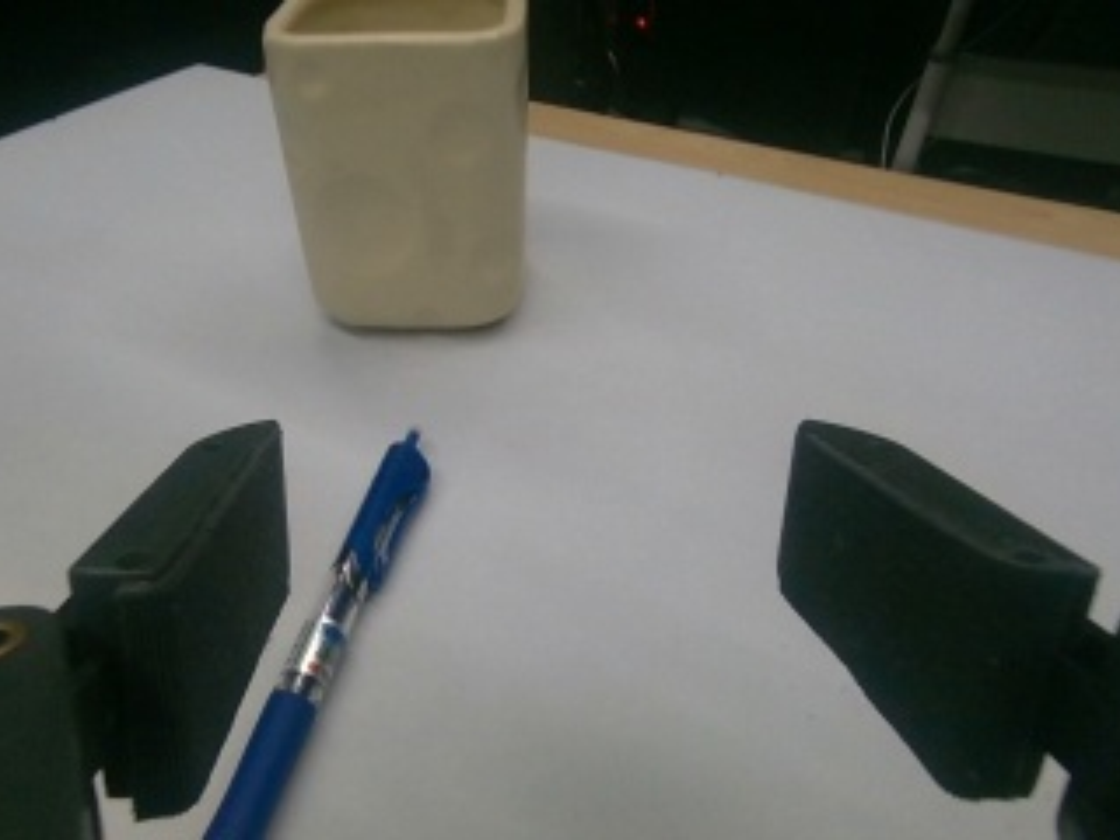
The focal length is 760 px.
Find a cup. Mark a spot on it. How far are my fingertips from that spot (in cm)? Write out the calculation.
Where the fingertips would meet: pixel (511, 464), depth ~ 11.2 cm
Cup: pixel (397, 75), depth ~ 22.5 cm
Forward = object depth - fingertip depth = 22.5 - 11.2 = 11.3 cm
Right of the fingertips ~ -2.5 cm
Down from the fingertips ~ -10.9 cm
Total distance = sqrt(forward**2 + right**2 + down**2) = sqrt(11.3**2 + (-2.5)**2 + (-10.9)**2) = 15.9 cm
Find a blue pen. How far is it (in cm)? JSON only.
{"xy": [362, 568], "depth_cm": 20.2}
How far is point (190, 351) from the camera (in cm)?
29.3
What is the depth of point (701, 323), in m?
0.294
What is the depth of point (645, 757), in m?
0.166
